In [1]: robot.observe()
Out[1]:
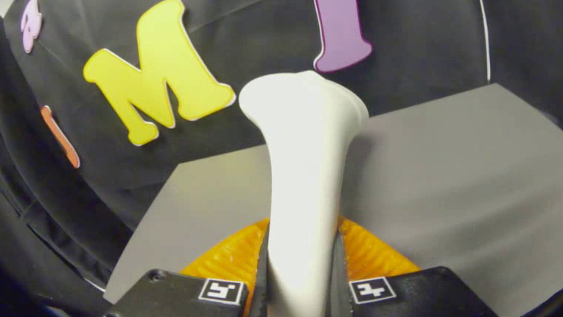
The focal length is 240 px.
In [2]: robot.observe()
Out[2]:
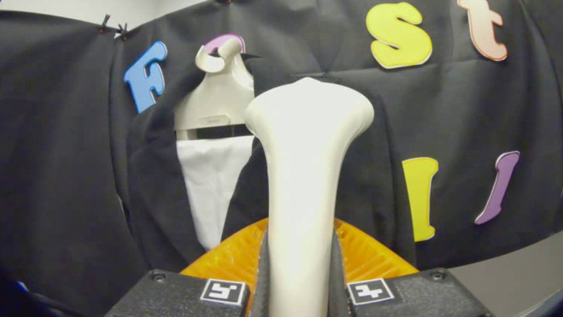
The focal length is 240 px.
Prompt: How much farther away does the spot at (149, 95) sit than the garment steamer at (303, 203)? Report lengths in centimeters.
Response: Around 65.8cm deeper.

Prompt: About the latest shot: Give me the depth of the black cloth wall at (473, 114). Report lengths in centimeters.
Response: It's 49.8cm away.

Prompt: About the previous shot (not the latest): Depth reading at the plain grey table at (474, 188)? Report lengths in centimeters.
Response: 14.2cm from the camera.

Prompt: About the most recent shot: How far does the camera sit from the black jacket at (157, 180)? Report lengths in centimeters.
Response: The depth is 29.2cm.

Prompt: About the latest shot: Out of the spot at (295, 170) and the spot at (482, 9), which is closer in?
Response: Going with the spot at (295, 170).

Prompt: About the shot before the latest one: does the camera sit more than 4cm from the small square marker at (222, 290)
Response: Yes

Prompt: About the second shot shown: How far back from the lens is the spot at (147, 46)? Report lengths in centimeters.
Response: I'd say 78.9cm.

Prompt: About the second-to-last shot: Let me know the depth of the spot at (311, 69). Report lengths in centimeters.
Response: Looks like 46.6cm.

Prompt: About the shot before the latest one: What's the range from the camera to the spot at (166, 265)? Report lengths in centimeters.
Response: It's 19.8cm away.

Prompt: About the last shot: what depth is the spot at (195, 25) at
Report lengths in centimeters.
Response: Looks like 74.6cm.

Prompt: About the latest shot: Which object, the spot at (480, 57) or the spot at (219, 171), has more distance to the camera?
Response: The spot at (480, 57) is the more distant one.

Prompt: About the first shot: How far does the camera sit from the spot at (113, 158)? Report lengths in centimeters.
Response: I'd say 61.7cm.

